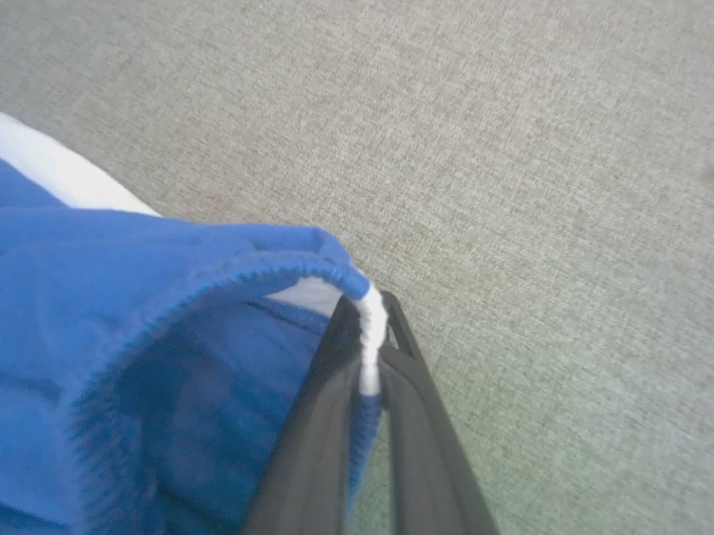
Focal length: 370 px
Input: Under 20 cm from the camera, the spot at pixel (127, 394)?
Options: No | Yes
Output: Yes
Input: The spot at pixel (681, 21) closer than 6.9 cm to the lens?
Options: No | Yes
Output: No
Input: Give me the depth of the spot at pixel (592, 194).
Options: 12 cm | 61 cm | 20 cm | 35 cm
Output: 12 cm
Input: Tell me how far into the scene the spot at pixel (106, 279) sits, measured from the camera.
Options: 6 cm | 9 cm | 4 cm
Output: 9 cm
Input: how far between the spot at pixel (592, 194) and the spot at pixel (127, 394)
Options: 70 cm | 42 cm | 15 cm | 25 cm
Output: 15 cm
